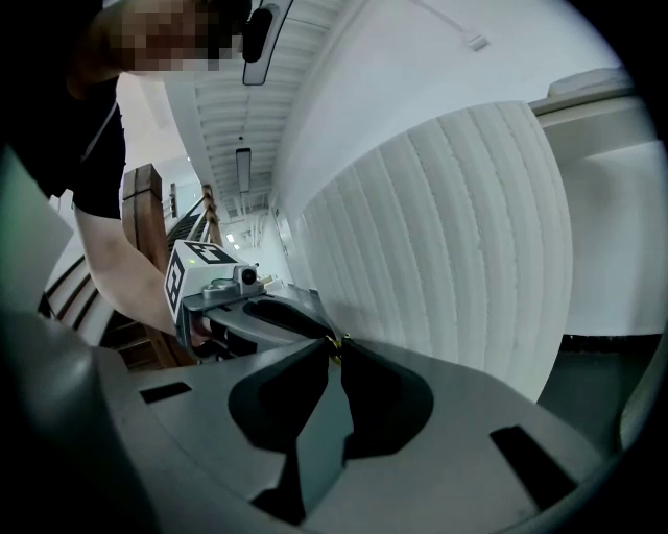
Q1. What's the distance from my viewpoint to point (x=211, y=172) in centimeters? Leave out the unit.
A1. 196

Q2. Measure the straight-line distance from point (x=211, y=172) to point (x=254, y=181). Give it in centimeters. Leave out the unit.
A2. 95

Q3. hey which is further back, point (x=296, y=125) or point (x=254, y=181)
A3. point (x=254, y=181)

Q4. Estimate the distance between the camera and point (x=301, y=186). Give it in centimeters. Leave out the unit.
A4. 187

Q5. Need depth of point (x=249, y=205) from the camera. Give it in centimeters. Leave out the unit.
A5. 358

